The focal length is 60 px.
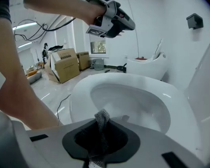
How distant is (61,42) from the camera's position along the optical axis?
2650 mm

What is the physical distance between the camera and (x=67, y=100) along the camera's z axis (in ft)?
2.442

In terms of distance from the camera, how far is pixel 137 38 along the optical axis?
1.261m

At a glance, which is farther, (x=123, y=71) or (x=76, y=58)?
(x=123, y=71)

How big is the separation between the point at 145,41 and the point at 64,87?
2.147 meters

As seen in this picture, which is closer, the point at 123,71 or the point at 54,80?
the point at 54,80

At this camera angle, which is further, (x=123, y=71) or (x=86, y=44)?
(x=86, y=44)

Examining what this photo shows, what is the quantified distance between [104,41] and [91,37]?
63.0 cm

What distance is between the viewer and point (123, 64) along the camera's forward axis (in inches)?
70.85

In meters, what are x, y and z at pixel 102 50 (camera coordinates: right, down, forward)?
(-0.090, -1.267, 2.137)

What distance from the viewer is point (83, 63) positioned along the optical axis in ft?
5.989

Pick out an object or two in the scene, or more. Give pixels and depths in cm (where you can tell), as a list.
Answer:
- cloth (102,139)
- seat (81,85): 20.5 cm

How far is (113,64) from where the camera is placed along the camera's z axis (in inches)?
76.54

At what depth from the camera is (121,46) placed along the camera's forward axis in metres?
1.584

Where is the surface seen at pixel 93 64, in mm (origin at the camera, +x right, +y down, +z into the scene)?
(-350, -619, 1839)

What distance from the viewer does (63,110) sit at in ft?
1.982

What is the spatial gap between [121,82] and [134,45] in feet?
5.484

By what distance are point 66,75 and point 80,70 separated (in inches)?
27.98
